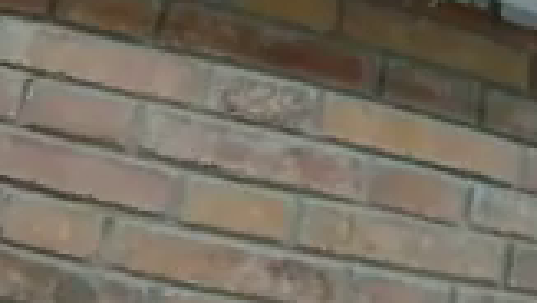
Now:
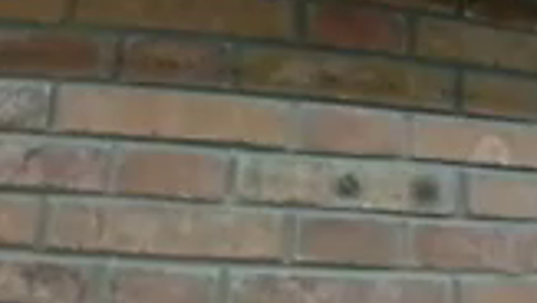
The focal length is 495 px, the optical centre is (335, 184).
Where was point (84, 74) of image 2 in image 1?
[350, 86]
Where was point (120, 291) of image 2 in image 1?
[360, 295]
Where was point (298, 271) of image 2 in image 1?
[510, 294]
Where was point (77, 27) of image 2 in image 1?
[347, 41]
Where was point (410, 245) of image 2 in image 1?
out of view
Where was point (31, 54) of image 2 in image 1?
[300, 56]
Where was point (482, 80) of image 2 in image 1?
out of view
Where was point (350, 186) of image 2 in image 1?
out of view
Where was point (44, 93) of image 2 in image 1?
[311, 97]
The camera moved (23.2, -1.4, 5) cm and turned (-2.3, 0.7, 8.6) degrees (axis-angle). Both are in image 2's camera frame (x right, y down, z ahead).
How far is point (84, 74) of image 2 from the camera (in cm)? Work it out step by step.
Match in image 1: (350, 86)
Lens distortion: too large to triangulate
Depth: about 43.6 cm
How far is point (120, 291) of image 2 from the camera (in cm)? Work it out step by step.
Match in image 1: (360, 295)
Lens distortion: too large to triangulate
Depth: about 43.1 cm
